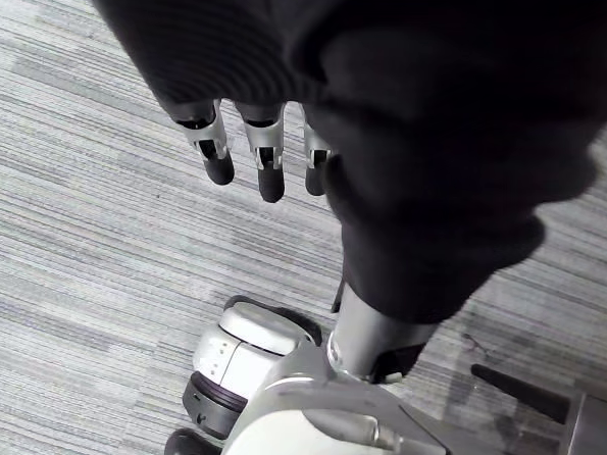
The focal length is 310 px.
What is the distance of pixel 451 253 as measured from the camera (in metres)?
0.079

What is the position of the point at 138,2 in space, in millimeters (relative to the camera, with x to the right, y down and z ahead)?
(-33, -44, 64)

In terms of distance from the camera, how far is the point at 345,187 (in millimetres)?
81

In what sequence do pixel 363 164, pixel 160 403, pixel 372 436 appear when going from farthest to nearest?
pixel 160 403 > pixel 372 436 > pixel 363 164

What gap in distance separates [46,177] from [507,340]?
37.29 inches

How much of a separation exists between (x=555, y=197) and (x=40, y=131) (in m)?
0.777

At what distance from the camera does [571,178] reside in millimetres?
66

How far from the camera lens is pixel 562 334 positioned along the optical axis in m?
0.637

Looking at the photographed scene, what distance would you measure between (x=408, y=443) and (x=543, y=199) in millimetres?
123

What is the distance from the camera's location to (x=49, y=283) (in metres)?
0.571

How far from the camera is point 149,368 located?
0.571 meters

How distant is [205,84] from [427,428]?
0.179m

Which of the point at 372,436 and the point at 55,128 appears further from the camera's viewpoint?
the point at 55,128

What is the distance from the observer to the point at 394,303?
101 millimetres

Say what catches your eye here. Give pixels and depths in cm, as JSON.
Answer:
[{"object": "floor", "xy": [73, 238], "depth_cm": 58.0}]

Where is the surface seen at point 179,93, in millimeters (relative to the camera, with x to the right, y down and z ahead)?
(-35, -37, 89)

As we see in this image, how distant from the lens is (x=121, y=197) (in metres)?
0.591

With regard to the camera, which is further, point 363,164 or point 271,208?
point 271,208
